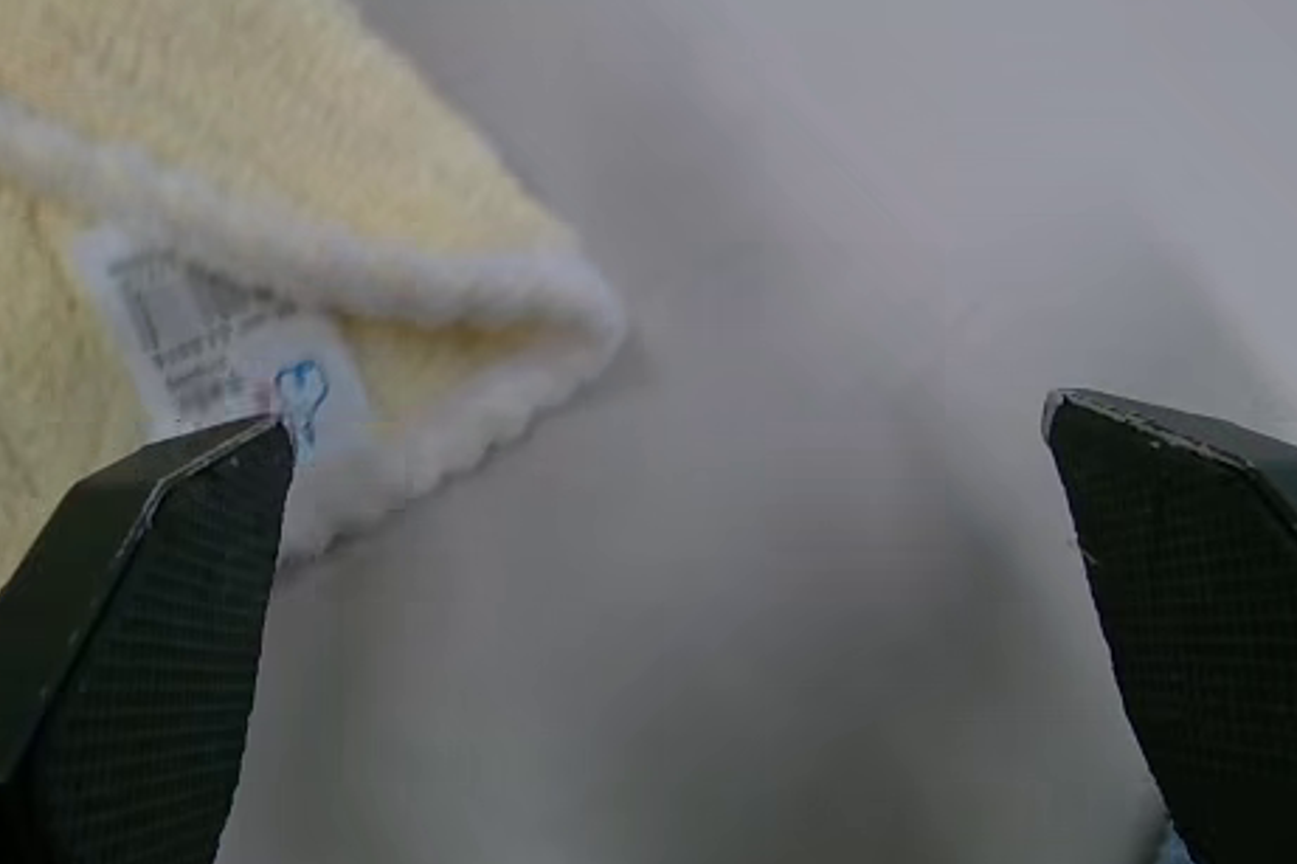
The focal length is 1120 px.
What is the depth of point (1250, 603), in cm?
7.3
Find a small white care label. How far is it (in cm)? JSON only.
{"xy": [220, 350], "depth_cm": 12.1}
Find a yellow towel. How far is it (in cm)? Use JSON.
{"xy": [1, 23], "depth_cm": 12.1}
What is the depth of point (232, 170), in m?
0.13
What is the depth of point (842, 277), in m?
0.15
